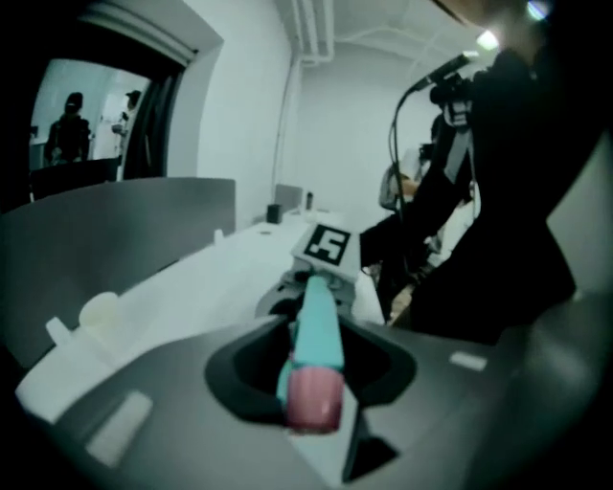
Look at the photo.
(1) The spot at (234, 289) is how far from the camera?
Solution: Seen from the camera, the spot at (234, 289) lies at a depth of 12.1 inches.
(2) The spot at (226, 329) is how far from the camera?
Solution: Seen from the camera, the spot at (226, 329) lies at a depth of 2.9 inches.
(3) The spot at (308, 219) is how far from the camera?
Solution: Seen from the camera, the spot at (308, 219) lies at a depth of 41.4 inches.
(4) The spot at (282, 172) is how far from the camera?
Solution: Seen from the camera, the spot at (282, 172) lies at a depth of 58.7 inches.
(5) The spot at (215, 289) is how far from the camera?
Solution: Seen from the camera, the spot at (215, 289) lies at a depth of 11.6 inches.
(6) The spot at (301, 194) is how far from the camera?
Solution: Seen from the camera, the spot at (301, 194) lies at a depth of 64.3 inches.
